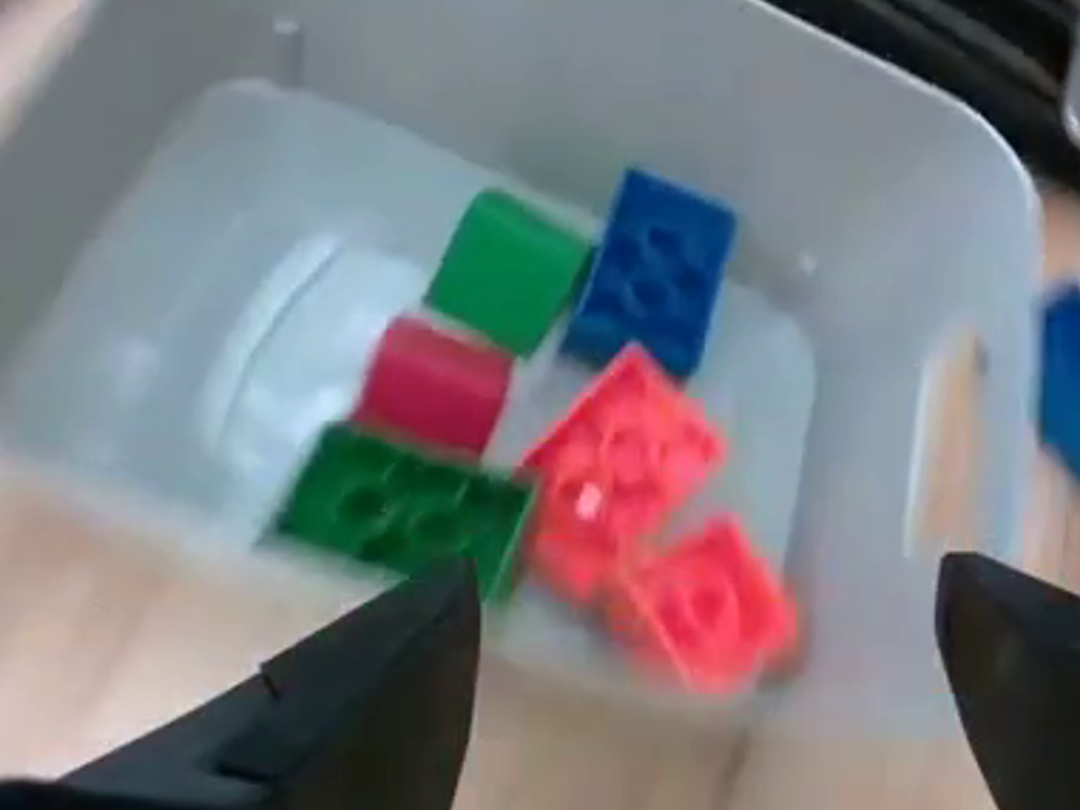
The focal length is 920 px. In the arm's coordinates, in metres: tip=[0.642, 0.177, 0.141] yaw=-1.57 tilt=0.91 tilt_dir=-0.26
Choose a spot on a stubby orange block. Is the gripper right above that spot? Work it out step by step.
Stubby orange block: pixel (629, 456)
Going straight down, the gripper lands at: (518, 764)
Offset right in the picture ≈ 0.014 m
Offset up in the picture ≈ 0.060 m
Picture right, in the arm's axes = (cos(yaw), sin(yaw)) = (cos(-1.57), sin(-1.57)) = (0.001, -1.000)
Picture up, in the arm's axes = (-sin(yaw), cos(yaw)) = (1.000, 0.001)
Move = offset right × picture right + offset up × picture up = 0.014 × (0.001, -1.000) + 0.060 × (1.000, 0.001) = (0.060, -0.014) m
Goal = tip + move = (0.642, 0.177) + (0.060, -0.014) = (0.702, 0.163) m
Distance to move = √(0.060² + (-0.014)²) = 0.062 m
Lined up (within 0.02 m)? 0.062 ≥ 0.02, so no
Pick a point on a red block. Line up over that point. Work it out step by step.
Red block: pixel (439, 376)
Going straight down, the gripper lands at: (518, 764)
Offset right in the picture ≈ -0.029 m
Offset up in the picture ≈ 0.073 m
Picture right, in the arm's axes = (cos(yaw), sin(yaw)) = (cos(-1.57), sin(-1.57)) = (0.001, -1.000)
Picture up, in the arm's axes = (-sin(yaw), cos(yaw)) = (1.000, 0.001)
Move = offset right × picture right + offset up × picture up = -0.029 × (0.001, -1.000) + 0.073 × (1.000, 0.001) = (0.073, 0.029) m
Goal = tip + move = (0.642, 0.177) + (0.073, 0.029) = (0.715, 0.206) m
Distance to move = √(0.073² + 0.029²) = 0.079 m
Lined up to begin with (within 0.02 m)? 0.079 ≥ 0.02, so no
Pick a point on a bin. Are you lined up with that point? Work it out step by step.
Bin: pixel (123, 302)
Going straight down, the gripper lands at: (518, 764)
Offset right in the picture ≈ -0.097 m
Offset up in the picture ≈ 0.088 m
Picture right, in the arm's axes = (cos(yaw), sin(yaw)) = (cos(-1.57), sin(-1.57)) = (0.001, -1.000)
Picture up, in the arm's axes = (-sin(yaw), cos(yaw)) = (1.000, 0.001)
Move = offset right × picture right + offset up × picture up = -0.097 × (0.001, -1.000) + 0.088 × (1.000, 0.001) = (0.088, 0.097) m
Goal = tip + move = (0.642, 0.177) + (0.088, 0.097) = (0.730, 0.274) m
Distance to move = √(0.088² + 0.097²) = 0.131 m
Lined up (within 0.02 m)? 0.131 ≥ 0.02, so no
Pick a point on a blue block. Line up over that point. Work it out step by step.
Blue block: pixel (666, 237)
Going straight down, the gripper lands at: (518, 764)
Offset right in the picture ≈ 0.022 m
Offset up in the picture ≈ 0.119 m
Picture right, in the arm's axes = (cos(yaw), sin(yaw)) = (cos(-1.57), sin(-1.57)) = (0.001, -1.000)
Picture up, in the arm's axes = (-sin(yaw), cos(yaw)) = (1.000, 0.001)
Move = offset right × picture right + offset up × picture up = 0.022 × (0.001, -1.000) + 0.119 × (1.000, 0.001) = (0.119, -0.022) m
Goal = tip + move = (0.642, 0.177) + (0.119, -0.022) = (0.761, 0.155) m
Distance to move = √(0.119² + (-0.022)²) = 0.121 m
Lined up to begin with (within 0.02 m)? 0.121 ≥ 0.02, so no
